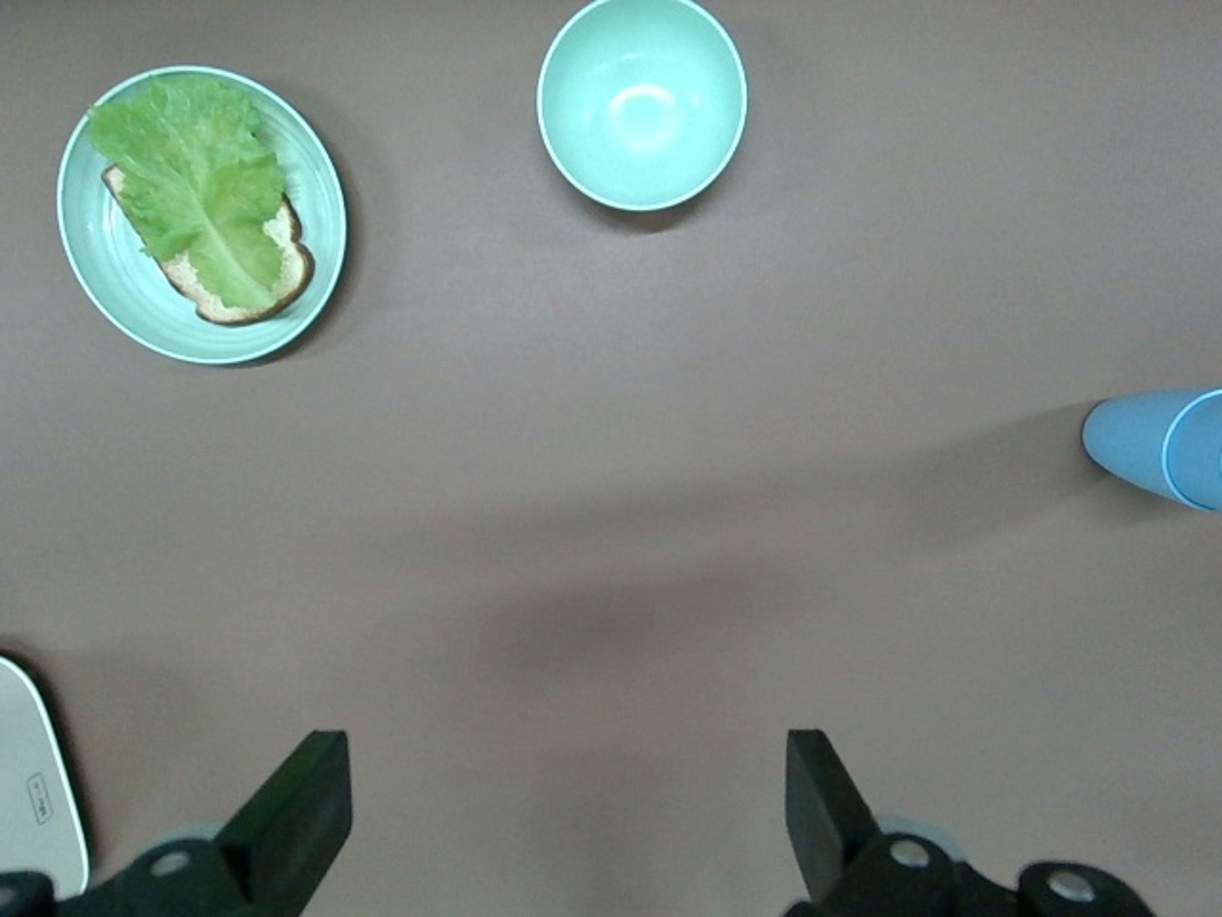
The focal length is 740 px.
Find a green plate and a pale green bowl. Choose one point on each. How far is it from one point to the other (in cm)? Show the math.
Green plate: at (86, 251), depth ≈ 51.8 cm
Pale green bowl: at (642, 98), depth ≈ 50.9 cm
Offset in the image plane ≈ 40.5 cm
Depth offset = 51.8 - 50.9 = 0.9 cm
Straight-line distance = √(offset in the image plane² + depth offset²) = √(40.5² + 0.9²) = 40.5 cm
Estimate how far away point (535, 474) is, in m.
0.561
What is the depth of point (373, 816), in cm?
61.1
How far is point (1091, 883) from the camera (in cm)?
9.3
